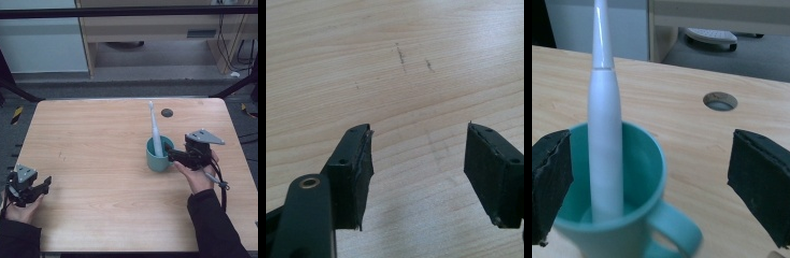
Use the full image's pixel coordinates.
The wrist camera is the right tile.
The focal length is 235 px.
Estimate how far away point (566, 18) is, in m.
1.370
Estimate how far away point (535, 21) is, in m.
1.420
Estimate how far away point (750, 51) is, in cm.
170.3
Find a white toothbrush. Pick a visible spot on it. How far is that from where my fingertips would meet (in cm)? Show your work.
Where the fingertips would meet: pixel (648, 142), depth ≈ 11.2 cm
White toothbrush: pixel (604, 133), depth ≈ 15.5 cm
Ahead = object depth − fingertip depth = 15.5 − 11.2 = 4.3 cm
Right of the fingertips ≈ -2.6 cm
Down from the fingertips ≈ -0.3 cm
Total distance = √(ahead² + right² + down²) = √(4.3² + (-2.6)² + (-0.3)²) = 5.0 cm
